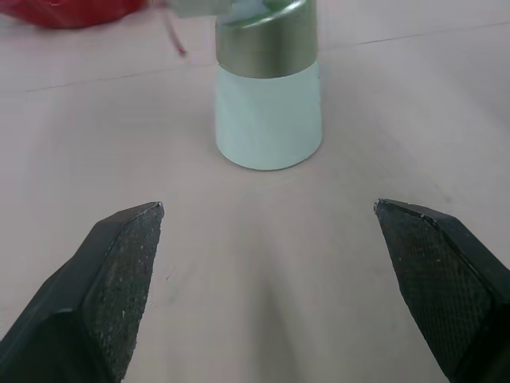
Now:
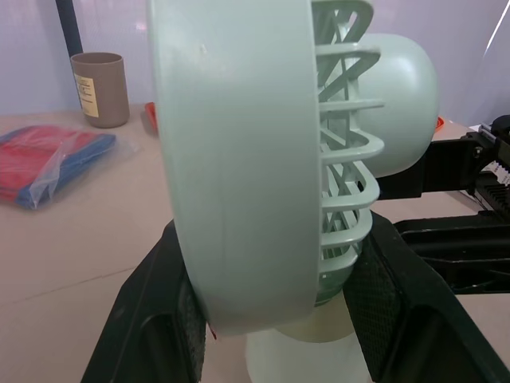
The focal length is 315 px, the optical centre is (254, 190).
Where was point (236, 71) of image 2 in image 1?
out of view
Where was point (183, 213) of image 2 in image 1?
out of view
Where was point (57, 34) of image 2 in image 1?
out of view
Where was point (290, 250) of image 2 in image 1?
out of view
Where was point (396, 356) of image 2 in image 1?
on the gripper
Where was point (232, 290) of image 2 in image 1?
out of view
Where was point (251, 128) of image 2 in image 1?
out of view
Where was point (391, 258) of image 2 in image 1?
on the gripper
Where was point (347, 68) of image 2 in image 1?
out of view
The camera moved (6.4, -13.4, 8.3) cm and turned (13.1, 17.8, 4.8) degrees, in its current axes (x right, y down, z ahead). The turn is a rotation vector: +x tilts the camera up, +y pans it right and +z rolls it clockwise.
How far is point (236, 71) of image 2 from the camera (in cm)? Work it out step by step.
Same point in image 1: out of view, so can't triangulate
Estimated depth ~ 5.3 cm
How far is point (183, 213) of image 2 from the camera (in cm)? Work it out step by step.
Same point in image 1: out of view, so can't triangulate
Estimated depth ~ 5.5 cm
